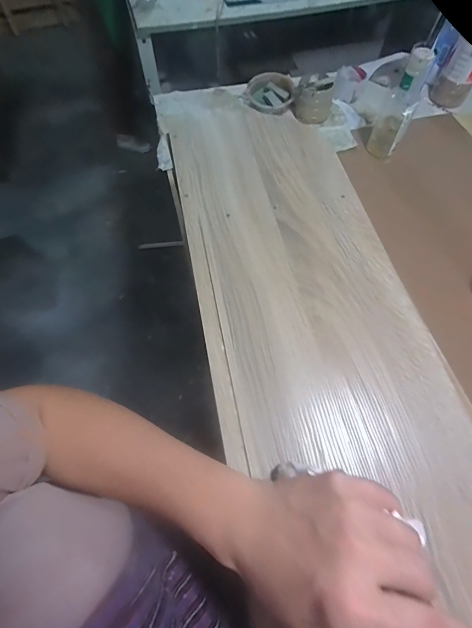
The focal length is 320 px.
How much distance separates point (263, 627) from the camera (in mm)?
239

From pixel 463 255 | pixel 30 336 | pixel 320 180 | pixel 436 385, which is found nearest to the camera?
pixel 436 385

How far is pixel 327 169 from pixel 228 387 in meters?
0.344

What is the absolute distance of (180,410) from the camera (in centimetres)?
144.6

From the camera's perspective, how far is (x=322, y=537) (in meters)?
0.177

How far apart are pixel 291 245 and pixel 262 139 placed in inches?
8.24

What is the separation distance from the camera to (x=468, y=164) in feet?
2.370

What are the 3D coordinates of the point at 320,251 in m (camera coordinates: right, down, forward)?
(0.103, -0.077, 0.388)

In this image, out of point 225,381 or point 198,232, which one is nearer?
point 225,381

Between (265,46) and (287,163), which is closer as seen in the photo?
(287,163)

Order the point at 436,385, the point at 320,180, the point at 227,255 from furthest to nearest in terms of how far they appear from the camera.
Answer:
the point at 320,180 > the point at 227,255 > the point at 436,385

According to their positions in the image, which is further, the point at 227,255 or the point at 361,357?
the point at 227,255

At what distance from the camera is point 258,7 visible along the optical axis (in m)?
1.133

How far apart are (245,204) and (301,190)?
81 mm

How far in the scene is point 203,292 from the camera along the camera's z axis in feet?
1.208

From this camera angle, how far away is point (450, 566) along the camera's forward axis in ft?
0.836

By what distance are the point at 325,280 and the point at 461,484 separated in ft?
0.749

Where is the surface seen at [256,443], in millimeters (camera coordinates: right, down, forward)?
(19, 121, 297)

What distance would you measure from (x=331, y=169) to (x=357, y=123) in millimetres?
530

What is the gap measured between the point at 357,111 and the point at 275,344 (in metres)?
0.871

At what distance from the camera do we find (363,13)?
62.67 inches

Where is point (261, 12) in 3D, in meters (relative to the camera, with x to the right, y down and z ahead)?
(0.091, -1.072, 1.128)

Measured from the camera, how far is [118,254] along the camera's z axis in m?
1.782
